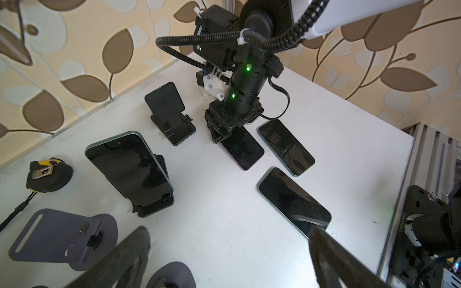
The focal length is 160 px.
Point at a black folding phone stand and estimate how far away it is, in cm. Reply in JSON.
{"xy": [164, 101], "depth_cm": 34.5}
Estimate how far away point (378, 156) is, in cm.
40.4
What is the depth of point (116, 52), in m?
0.435
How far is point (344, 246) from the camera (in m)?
0.308
